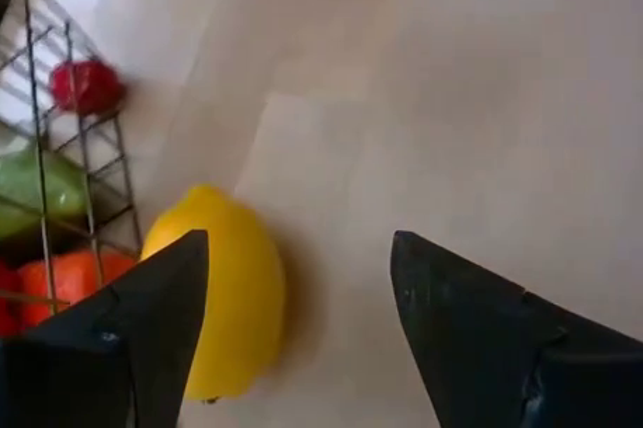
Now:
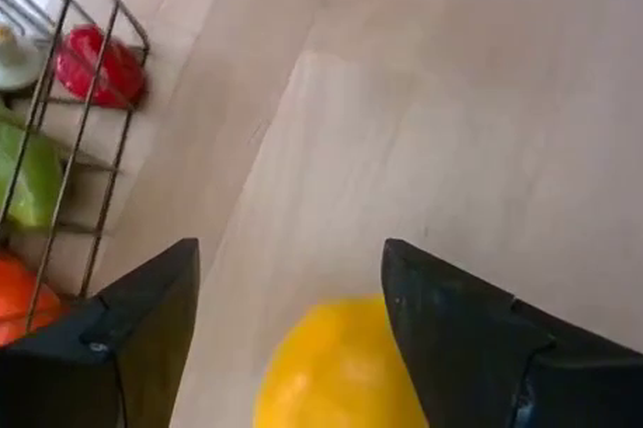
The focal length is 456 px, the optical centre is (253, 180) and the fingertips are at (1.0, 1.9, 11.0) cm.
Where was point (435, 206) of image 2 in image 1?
[397, 216]
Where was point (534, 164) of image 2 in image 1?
[488, 183]
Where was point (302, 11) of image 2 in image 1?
[269, 61]
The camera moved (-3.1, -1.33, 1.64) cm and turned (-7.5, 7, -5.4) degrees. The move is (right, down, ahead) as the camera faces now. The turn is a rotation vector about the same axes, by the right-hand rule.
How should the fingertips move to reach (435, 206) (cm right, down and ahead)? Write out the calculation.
Match in image 1: (397, 216)
Lens distortion: small
With the camera's turn undone = (397, 216) rotated by (7.5, -7, 5.4) degrees = (336, 166)
Parallax in x = 336 - 435 = -99 px
Pixels from centre = 336 - 253 = 83 px
Depth = (focal length · move right - pixels from centre · move ahead) / parallax = (456 · (-3.1) - 83 · 1.64) / (-99) = (-1413.6 - 136.12) / (-99) = -1549.72 / (-99) = 15.7 cm
Right of the camera = (x - centre x) · depth / focal length = (435 - 253) · 15.7 / 456 = 6.3 cm
Down from the camera = (y - centre y) · depth / focal length = (206 - 180) · 15.7 / 456 = 0.9 cm
Offset = (right, down, depth) - fingertips = (6.3, 0.9, 15.7) - (1.0, 1.9, 11.0) = (5.3, -1.0, 4.7) cm
If I closed now, would that point be between the fingertips? no
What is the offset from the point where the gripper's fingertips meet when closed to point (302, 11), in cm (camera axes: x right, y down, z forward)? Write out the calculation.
Match in image 1: (269, 61)
Lens distortion: small
With the camera's turn undone = (269, 61) rotated by (7.5, -7, 5.4) degrees = (227, -6)
Parallax in x = 227 - 302 = -75 px
Pixels from centre = 227 - 253 = -26 px
Depth = (focal length · move right - pixels from centre · move ahead) / parallax = (456 · (-3.1) - (-26) · 1.64) / (-75) = (-1413.6 - (-42.64)) / (-75) = -1370.96 / (-75) = 18.3 cm
Right of the camera = (x - centre x) · depth / focal length = (302 - 253) · 18.3 / 456 = 2.0 cm
Down from the camera = (y - centre y) · depth / focal length = (11 - 180) · 18.3 / 456 = -6.8 cm
Offset = (right, down, depth) - fingertips = (2.0, -6.8, 18.3) - (1.0, 1.9, 11.0) = (1.0, -8.7, 7.3) cm
If I closed now, would that point be between the fingertips? no
